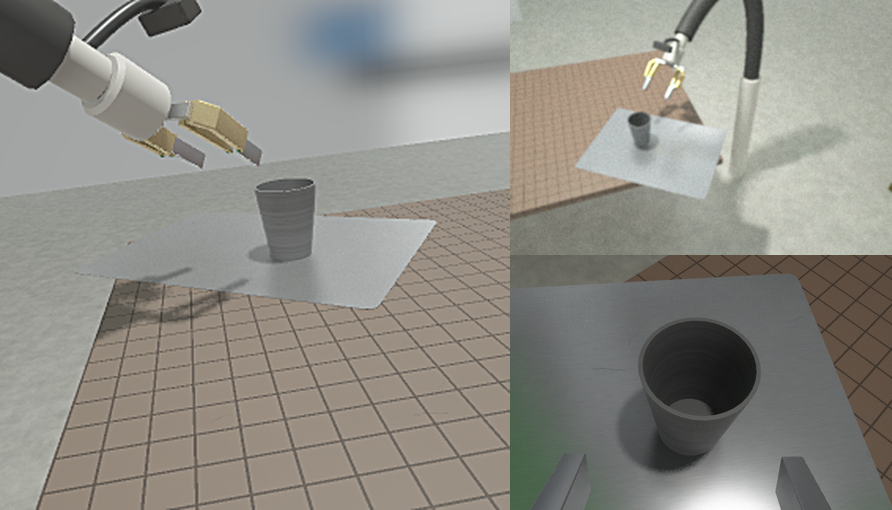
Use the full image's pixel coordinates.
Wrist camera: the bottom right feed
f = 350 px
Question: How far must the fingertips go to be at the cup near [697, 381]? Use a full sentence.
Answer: The distance from the fingertips to the cup near [697, 381] is 16.6 cm.

